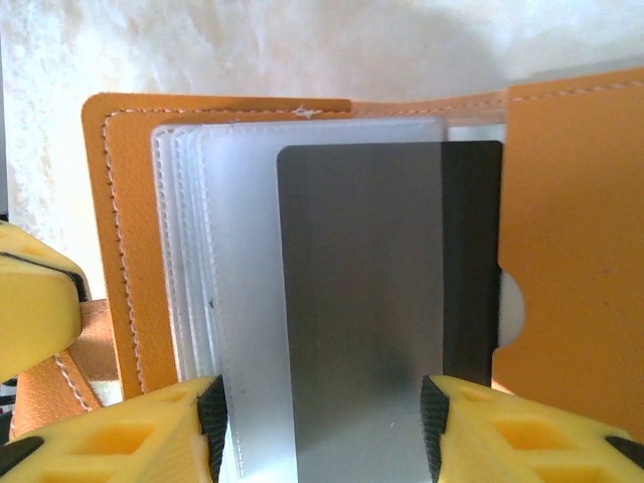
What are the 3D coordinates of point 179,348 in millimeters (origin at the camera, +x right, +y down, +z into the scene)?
(-30, 22, 84)

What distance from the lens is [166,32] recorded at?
0.181 m

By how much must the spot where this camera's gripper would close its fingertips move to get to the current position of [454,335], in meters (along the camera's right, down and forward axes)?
(0.032, -0.013, 0.005)

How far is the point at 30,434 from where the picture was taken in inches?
2.56

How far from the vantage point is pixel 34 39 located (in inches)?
11.46

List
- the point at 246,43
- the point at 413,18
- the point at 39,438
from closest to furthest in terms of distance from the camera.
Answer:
the point at 39,438, the point at 413,18, the point at 246,43

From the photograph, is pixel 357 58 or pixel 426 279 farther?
pixel 357 58

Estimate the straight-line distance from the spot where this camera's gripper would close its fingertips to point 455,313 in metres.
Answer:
0.037

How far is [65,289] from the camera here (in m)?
0.081

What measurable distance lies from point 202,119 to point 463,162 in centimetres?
5.9

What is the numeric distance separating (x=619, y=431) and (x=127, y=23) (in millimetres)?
250

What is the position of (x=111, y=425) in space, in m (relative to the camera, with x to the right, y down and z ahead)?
(-0.037, 0.032, 0.069)

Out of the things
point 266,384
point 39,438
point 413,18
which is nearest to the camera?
point 39,438

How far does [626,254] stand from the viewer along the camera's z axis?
0.244 ft

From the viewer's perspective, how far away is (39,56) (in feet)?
0.953

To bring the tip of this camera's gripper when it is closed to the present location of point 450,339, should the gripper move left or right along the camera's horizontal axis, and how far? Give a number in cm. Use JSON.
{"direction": "right", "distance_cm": 3.1}

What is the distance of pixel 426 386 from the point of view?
8.9 centimetres

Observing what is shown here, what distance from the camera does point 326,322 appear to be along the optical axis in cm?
8.4

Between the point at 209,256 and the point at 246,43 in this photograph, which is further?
the point at 246,43

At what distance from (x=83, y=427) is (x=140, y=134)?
0.179ft

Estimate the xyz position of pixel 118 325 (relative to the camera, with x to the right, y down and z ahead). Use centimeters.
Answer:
(-4.2, 1.7, 8.2)

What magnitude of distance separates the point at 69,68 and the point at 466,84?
26.9cm

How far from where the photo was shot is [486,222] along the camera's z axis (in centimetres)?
9.4

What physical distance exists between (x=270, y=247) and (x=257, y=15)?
10.7 centimetres

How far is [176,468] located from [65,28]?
0.969 feet

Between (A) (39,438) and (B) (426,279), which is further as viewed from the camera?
(B) (426,279)

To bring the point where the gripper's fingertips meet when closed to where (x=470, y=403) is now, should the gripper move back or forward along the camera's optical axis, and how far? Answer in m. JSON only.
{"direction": "back", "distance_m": 0.019}
